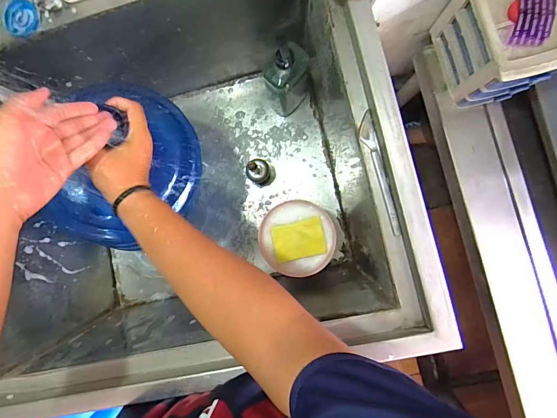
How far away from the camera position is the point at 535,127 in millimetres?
692

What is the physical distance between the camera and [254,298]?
34.5 centimetres

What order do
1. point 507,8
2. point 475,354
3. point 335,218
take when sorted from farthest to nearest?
point 475,354 > point 335,218 > point 507,8

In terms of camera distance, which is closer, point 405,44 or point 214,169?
point 405,44

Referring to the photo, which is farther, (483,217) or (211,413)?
(483,217)

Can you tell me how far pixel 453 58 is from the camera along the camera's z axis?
0.611 meters

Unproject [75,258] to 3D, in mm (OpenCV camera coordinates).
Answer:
(-452, 110, 729)

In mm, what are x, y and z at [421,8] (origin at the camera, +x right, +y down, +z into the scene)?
(235, -333, 574)

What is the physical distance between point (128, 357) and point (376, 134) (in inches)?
18.38

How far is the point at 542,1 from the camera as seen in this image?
49.1 cm

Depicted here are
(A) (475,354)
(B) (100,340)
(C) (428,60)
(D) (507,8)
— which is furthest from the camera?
(A) (475,354)

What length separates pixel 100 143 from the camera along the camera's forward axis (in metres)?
0.361

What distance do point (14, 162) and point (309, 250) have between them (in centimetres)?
50.3

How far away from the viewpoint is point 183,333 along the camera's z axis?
1.766ft

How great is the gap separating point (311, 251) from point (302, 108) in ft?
1.191

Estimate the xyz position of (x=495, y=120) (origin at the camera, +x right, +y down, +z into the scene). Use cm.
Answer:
(39.3, -16.2, 65.0)

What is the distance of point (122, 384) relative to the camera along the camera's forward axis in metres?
0.471

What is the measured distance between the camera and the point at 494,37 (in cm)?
50.7

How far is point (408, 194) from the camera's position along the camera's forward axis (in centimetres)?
43.2

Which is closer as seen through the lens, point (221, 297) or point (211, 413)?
point (211, 413)

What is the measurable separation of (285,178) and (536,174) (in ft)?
1.672

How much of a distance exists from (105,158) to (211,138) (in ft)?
1.588

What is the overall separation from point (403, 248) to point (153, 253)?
308 millimetres
